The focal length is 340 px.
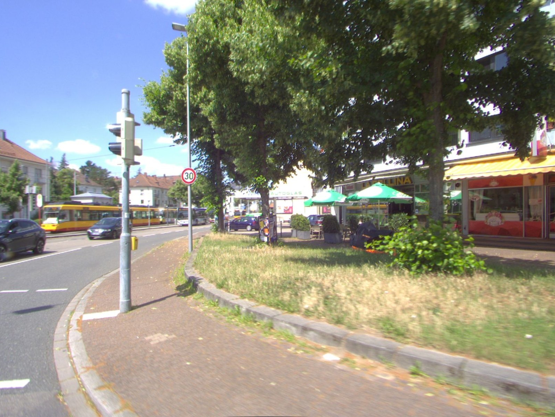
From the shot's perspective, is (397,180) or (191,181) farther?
(397,180)

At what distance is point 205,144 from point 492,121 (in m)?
16.6

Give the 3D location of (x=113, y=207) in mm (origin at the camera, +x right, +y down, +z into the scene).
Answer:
(-22430, -86, 45706)

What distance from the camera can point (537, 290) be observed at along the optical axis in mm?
5170

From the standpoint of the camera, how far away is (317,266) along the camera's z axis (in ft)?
25.3

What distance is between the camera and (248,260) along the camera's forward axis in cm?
889

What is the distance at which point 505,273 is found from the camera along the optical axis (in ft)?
20.7

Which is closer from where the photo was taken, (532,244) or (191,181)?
(191,181)

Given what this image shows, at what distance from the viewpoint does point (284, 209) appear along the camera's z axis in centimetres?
6898

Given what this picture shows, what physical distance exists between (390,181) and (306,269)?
15024 millimetres

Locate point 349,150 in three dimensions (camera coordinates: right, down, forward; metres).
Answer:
(1.72, -1.33, 8.31)

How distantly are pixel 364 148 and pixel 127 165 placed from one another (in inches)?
196

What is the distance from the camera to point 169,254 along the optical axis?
1260cm

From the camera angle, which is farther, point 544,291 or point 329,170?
point 329,170

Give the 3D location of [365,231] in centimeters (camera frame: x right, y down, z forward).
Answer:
(292, 76, 1147)

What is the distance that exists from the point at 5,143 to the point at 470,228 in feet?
205

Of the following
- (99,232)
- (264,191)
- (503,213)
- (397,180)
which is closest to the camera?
(264,191)

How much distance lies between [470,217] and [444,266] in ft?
40.1

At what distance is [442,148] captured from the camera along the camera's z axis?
6.65 metres

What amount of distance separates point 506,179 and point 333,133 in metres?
12.2

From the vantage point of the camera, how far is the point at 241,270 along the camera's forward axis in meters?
6.76

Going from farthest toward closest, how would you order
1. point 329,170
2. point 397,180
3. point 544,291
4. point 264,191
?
1. point 397,180
2. point 264,191
3. point 329,170
4. point 544,291

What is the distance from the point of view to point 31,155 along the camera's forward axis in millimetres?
54087
